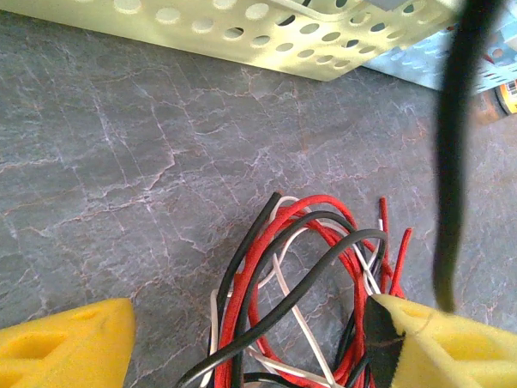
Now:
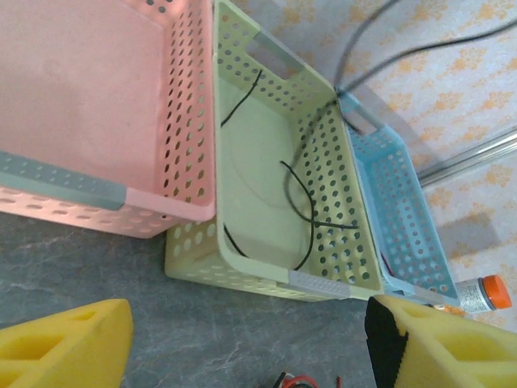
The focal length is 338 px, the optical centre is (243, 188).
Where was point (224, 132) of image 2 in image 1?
out of view
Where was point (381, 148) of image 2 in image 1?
out of view
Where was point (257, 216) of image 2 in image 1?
out of view
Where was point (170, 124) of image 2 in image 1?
out of view
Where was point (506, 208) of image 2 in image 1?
out of view
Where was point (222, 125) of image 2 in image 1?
out of view
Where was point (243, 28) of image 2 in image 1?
out of view
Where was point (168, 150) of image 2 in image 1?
out of view
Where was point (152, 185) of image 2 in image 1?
out of view
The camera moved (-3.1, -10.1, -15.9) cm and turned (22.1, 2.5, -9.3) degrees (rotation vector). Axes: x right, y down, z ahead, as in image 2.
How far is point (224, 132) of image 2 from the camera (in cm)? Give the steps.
Same point in image 1: out of view, so can't triangulate
Depth ≈ 39.1 cm
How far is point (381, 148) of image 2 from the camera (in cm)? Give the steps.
Same point in image 1: out of view, so can't triangulate
Depth ≈ 60.9 cm
